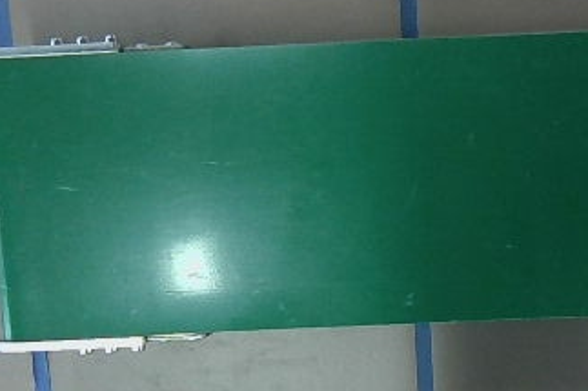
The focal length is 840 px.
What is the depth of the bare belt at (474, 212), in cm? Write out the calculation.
True span ≈ 14.6 cm
Edges: (466, 39), (479, 319)
Span in the image = √((479 − 466)² + (319 − 39)²) = 280 px
Depth = focal length × true span / span in the image = 840 × 14.6 / 280 = 43.8 cm
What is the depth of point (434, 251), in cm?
44.7
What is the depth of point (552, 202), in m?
0.443
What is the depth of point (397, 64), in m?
0.436
